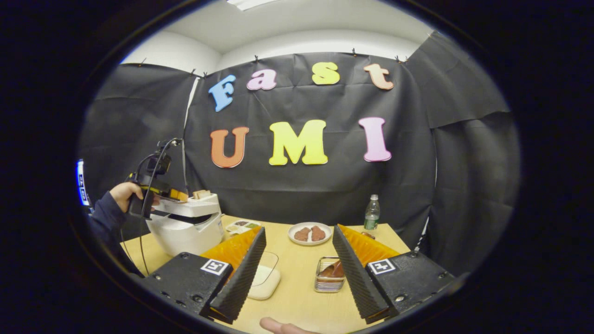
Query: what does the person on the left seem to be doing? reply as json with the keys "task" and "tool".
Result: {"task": "holding a device over the white appliance on the table", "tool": "a dark hand-held device"}
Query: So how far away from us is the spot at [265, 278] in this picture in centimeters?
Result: Close to 31.2cm.
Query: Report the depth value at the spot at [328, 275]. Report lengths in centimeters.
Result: That's 25.8cm.
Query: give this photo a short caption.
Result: gripper's view of a table with food in front of a black curtain
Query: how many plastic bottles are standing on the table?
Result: there's one bottle on the table.
